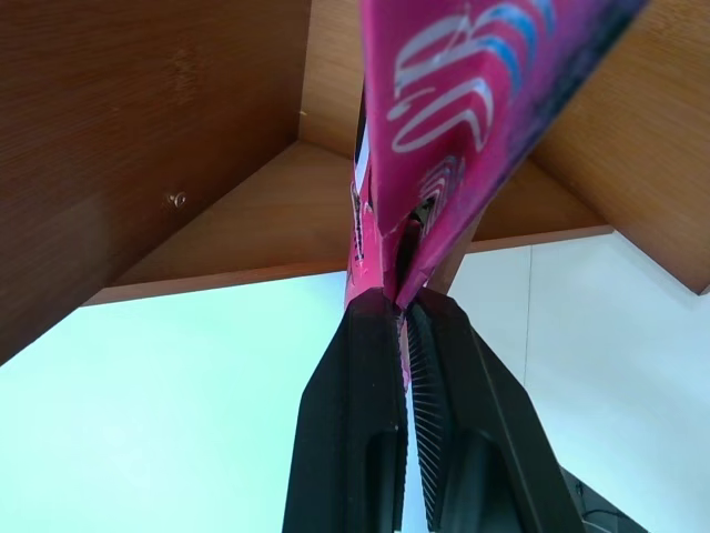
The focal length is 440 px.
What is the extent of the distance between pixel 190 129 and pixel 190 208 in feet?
0.142

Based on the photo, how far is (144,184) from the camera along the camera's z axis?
0.196 m

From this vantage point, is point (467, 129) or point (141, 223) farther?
point (141, 223)

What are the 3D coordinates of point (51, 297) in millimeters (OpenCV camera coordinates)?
(-118, 10, 167)

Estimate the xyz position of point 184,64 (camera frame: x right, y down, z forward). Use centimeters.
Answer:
(-7.7, -9.3, 19.4)

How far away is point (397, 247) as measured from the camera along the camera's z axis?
8.4 centimetres

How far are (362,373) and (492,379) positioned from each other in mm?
20

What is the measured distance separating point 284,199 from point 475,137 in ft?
0.728

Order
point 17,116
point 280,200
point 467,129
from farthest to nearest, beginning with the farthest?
point 280,200 → point 17,116 → point 467,129

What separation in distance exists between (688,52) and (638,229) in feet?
0.333

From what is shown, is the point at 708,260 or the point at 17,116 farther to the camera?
the point at 708,260

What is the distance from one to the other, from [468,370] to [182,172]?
0.196m

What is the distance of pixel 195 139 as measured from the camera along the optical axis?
0.220 meters

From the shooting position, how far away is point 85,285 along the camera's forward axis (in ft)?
0.597

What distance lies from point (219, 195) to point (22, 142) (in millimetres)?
127

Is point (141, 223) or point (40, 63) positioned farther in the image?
point (141, 223)

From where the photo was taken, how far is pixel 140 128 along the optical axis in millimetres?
182

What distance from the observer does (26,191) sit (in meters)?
0.143

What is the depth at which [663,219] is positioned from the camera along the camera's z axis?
259 millimetres

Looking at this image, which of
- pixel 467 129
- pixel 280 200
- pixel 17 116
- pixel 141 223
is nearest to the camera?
pixel 467 129

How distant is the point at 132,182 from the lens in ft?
0.616

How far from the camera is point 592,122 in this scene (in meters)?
0.288

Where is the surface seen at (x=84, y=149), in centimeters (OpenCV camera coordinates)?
(-10.0, -4.5, 15.9)
